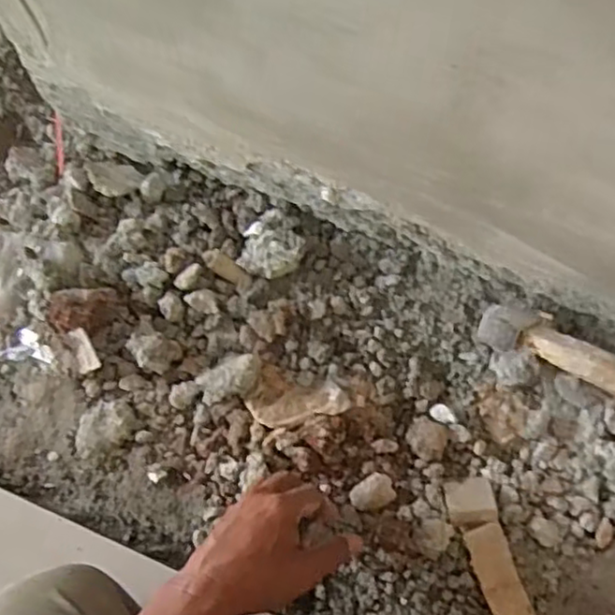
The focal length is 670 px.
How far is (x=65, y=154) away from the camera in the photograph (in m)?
0.692

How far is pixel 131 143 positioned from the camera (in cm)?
64.9

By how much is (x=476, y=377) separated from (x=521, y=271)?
10.6 cm

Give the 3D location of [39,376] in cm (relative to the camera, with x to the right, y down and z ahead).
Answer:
(-24.8, 6.5, 62.4)

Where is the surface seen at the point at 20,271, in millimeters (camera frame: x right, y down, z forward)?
(-265, -32, 627)

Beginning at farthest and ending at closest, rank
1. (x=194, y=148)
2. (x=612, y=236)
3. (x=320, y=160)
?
1. (x=194, y=148)
2. (x=320, y=160)
3. (x=612, y=236)

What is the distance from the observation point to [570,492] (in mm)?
578

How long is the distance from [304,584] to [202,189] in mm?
386

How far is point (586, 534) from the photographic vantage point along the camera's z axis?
1.869 ft

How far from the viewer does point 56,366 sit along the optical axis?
61.2 cm

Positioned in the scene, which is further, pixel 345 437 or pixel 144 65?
pixel 345 437

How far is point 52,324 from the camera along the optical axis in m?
0.603

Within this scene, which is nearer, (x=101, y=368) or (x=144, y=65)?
(x=144, y=65)

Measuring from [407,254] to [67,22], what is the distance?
33.1 cm

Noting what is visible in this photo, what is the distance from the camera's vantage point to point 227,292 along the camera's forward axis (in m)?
0.637

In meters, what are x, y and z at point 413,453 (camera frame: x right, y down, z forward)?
(0.094, 0.130, 0.588)

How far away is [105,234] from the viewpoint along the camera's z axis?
657 mm

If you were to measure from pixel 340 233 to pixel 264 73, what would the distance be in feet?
0.677

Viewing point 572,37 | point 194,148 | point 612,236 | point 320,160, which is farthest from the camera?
point 194,148

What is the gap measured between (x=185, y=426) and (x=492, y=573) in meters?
0.294

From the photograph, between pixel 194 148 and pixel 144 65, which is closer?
pixel 144 65

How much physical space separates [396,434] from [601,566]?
0.680ft

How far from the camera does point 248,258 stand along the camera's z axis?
2.046 feet
